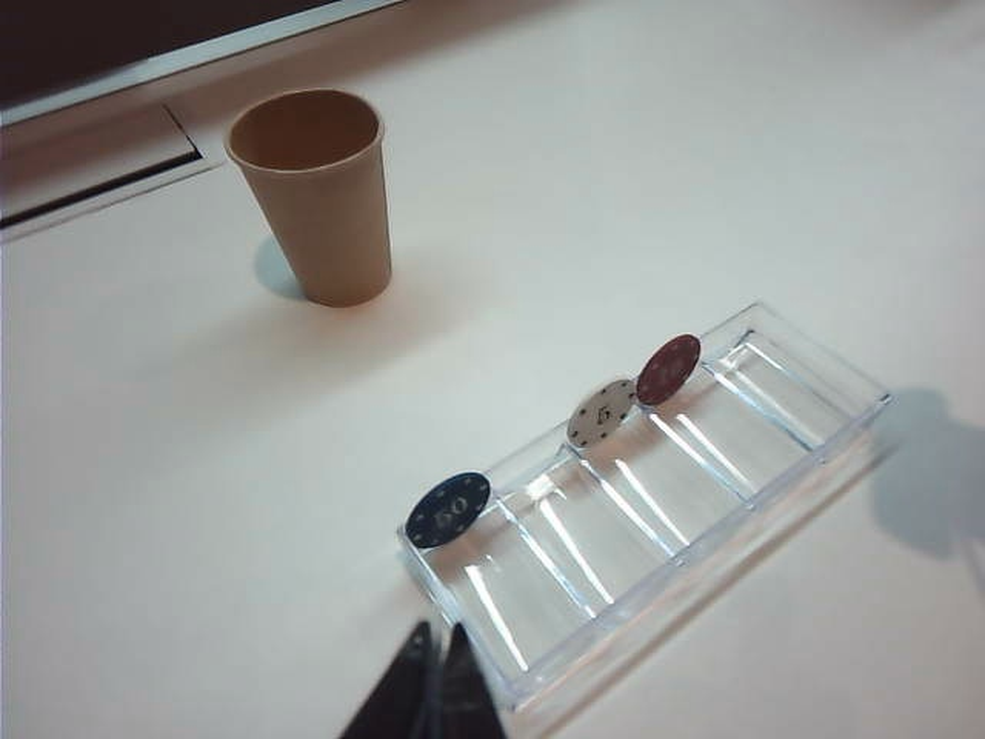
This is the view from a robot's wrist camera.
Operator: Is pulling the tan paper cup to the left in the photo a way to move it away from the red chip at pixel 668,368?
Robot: yes
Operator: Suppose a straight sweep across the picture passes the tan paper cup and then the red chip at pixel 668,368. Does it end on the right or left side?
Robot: right
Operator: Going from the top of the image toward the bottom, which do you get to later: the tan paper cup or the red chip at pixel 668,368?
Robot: the red chip
